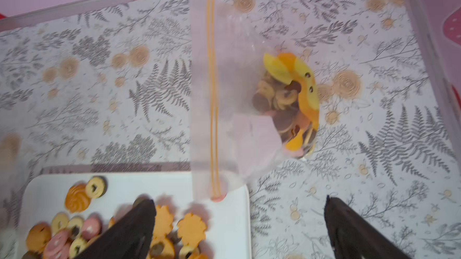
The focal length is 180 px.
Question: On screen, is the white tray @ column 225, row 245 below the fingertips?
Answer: yes

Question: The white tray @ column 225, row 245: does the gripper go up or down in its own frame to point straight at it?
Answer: down

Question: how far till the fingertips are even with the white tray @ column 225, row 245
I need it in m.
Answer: 0.086 m

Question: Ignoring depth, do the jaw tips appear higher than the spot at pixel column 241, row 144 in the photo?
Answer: no

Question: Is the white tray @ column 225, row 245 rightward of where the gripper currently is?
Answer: no

